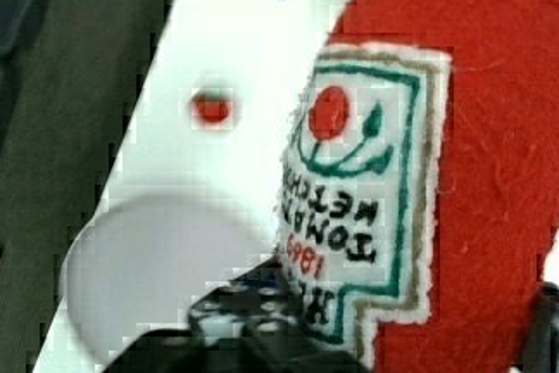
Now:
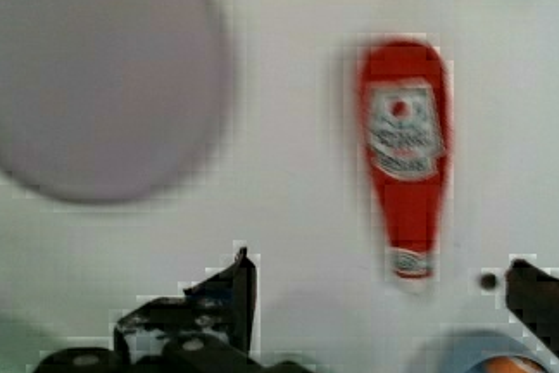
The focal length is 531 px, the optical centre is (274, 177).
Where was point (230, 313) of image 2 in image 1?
on the gripper
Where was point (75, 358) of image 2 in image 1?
on the gripper
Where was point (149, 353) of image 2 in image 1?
on the gripper
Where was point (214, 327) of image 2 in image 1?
on the gripper
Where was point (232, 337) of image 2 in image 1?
on the gripper
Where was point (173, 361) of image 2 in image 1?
on the gripper
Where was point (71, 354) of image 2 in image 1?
on the gripper
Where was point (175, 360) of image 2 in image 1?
on the gripper
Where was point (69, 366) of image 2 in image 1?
on the gripper
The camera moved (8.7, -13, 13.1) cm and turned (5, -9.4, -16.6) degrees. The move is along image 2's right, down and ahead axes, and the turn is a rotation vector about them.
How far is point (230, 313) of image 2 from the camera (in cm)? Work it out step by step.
In image 1: it moves with the camera, so can't triangulate
Depth by eye: about 11.6 cm
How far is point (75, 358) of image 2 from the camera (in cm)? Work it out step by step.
In image 1: it moves with the camera, so can't triangulate
Depth by eye: about 9.3 cm
